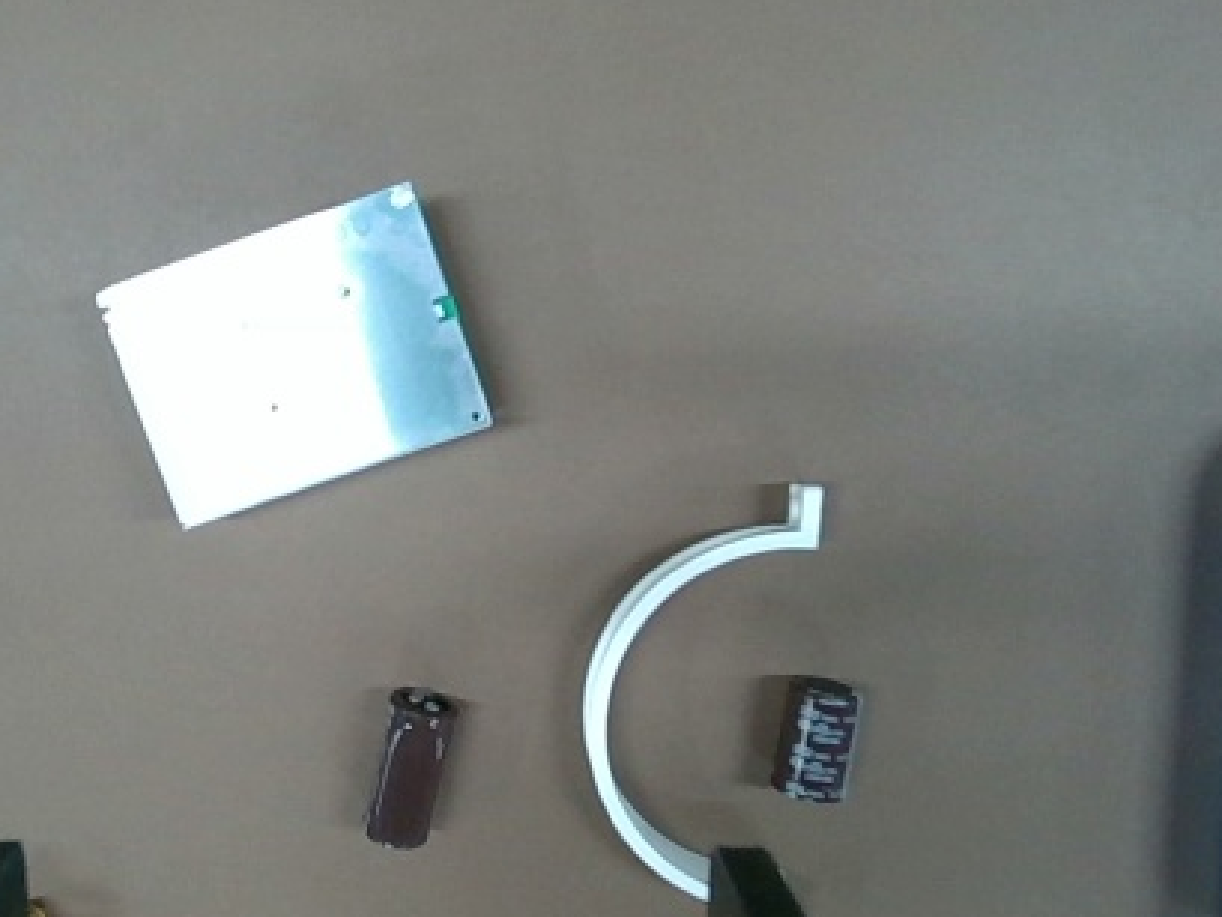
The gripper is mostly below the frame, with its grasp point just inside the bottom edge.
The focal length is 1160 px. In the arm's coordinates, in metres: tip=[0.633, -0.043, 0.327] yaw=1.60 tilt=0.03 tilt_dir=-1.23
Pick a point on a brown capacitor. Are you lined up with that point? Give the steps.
Brown capacitor: at (419, 712)
Where the gripper would land: (441, 541)
Gap right in the image ≈ -0.010 m
Gap up in the image ≈ -0.070 m
Image right, in the arm's axes = (cos(yaw), sin(yaw)) = (cos(1.60), sin(1.60)) = (-0.029, 1.000)
Image up, in the arm's axes = (-sin(yaw), cos(yaw)) = (-1.000, -0.029)
Move = gap right · image right + gap up · image up = -0.010 · (-0.029, 1.000) + (-0.070) · (-1.000, -0.029) = (0.070, -0.008) m
New position = tip + move = (0.633, -0.043) + (0.070, -0.008) = (0.703, -0.051) m
Length of the move = √(0.070² + (-0.008)²) = 0.070 m
Lined up (within 0.02 m)? 0.070 ≥ 0.02, so no
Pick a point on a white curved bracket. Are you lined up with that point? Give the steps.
White curved bracket: at (679, 864)
Where the gripper would land: (441, 541)
Gap right in the image ≈ 0.098 m
Gap up in the image ≈ -0.139 m
Image right, in the arm's axes = (cos(yaw), sin(yaw)) = (cos(1.60), sin(1.60)) = (-0.029, 1.000)
Image up, in the arm's axes = (-sin(yaw), cos(yaw)) = (-1.000, -0.029)
Move = gap right · image right + gap up · image up = 0.098 · (-0.029, 1.000) + (-0.139) · (-1.000, -0.029) = (0.136, 0.102) m
New position = tip + move = (0.633, -0.043) + (0.136, 0.102) = (0.769, 0.059) m
Length of the move = √(0.136² + 0.102²) = 0.170 m
Lined up (within 0.02 m)? 0.170 ≥ 0.02, so no
